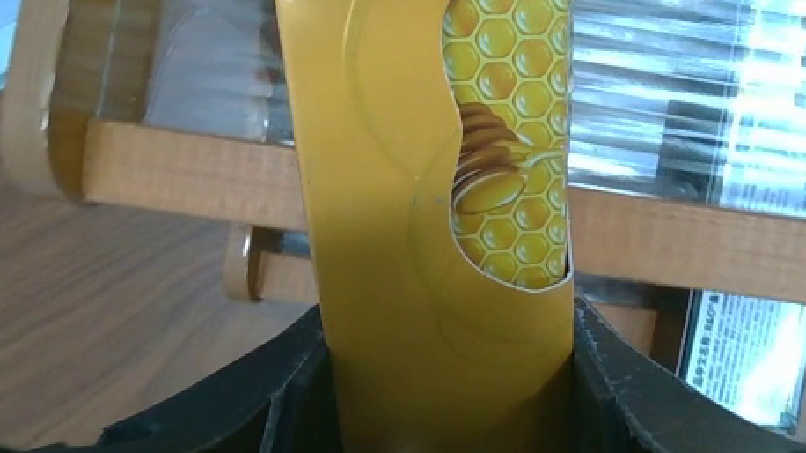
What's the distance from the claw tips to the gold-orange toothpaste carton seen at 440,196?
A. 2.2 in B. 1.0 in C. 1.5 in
A

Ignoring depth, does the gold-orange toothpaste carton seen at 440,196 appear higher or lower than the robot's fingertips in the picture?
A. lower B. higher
B

